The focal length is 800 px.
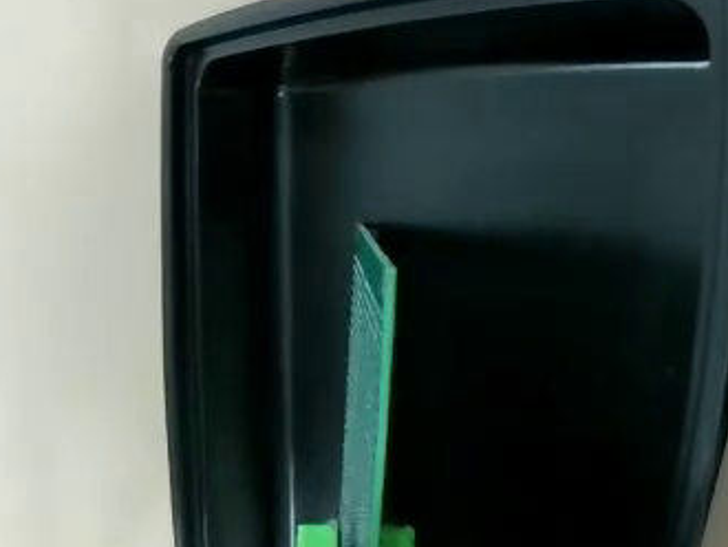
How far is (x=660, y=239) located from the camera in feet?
0.447

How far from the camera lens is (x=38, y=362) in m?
0.328

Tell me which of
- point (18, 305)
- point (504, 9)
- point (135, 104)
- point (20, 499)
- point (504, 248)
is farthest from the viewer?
point (20, 499)

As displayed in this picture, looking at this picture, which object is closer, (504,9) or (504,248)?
(504,9)

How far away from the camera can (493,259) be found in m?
0.163

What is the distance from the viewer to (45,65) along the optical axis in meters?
0.303

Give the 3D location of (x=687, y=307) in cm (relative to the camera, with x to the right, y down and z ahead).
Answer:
(5.8, 0.5, 13.3)

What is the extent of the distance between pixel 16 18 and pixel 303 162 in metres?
0.208

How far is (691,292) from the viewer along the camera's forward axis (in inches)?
5.22

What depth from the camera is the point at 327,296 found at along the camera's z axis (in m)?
0.198

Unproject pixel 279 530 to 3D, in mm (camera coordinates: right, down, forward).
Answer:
(-24, 72, 213)

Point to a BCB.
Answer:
(369,384)

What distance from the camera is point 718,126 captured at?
0.102 metres

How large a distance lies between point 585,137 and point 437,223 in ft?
0.132

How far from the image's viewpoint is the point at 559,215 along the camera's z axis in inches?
5.95

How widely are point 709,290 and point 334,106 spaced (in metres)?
0.111

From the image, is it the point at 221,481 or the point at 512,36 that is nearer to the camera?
the point at 512,36

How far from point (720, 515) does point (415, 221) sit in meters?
0.090
